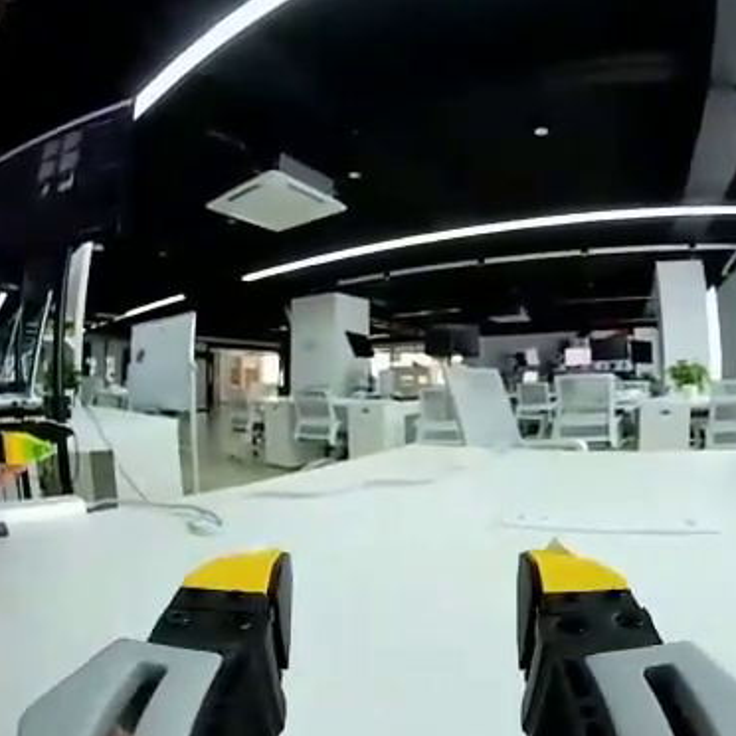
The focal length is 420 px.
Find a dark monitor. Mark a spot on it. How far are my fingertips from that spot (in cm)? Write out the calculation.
Where the fingertips would meet: pixel (438, 537), depth ≈ 12.8 cm
Dark monitor: pixel (448, 341), depth ≈ 460.4 cm
Ahead = object depth − fingertip depth = 460.4 − 12.8 = 447.6 cm
Right of the fingertips ≈ 47.7 cm
Down from the fingertips ≈ -34.5 cm
Straight-line distance = √(ahead² + right² + down²) = √(447.6² + 47.7² + (-34.5)²) = 451.5 cm
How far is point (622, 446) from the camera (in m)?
2.944
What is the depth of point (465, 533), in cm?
48.8
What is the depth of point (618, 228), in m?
4.163
